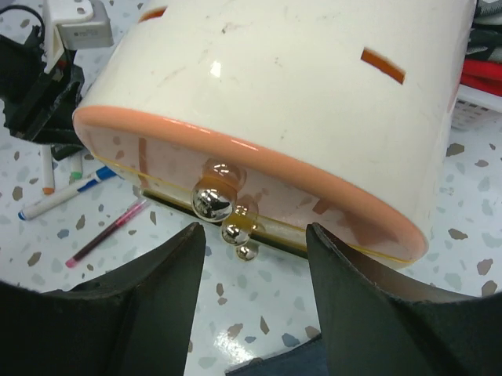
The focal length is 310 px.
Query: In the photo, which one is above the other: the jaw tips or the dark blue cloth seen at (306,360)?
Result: the jaw tips
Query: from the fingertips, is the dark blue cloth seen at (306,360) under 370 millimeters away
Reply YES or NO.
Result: YES
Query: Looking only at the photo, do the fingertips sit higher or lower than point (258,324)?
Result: higher
